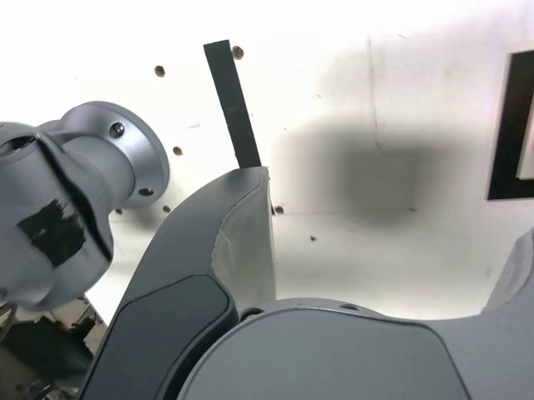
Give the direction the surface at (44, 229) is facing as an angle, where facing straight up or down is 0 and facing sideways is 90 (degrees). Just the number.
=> 73
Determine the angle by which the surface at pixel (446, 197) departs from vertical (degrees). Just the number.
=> 90
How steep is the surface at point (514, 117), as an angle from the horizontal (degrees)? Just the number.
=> 1
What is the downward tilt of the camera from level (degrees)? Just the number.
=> 54
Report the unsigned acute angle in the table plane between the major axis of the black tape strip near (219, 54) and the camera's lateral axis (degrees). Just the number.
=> 77
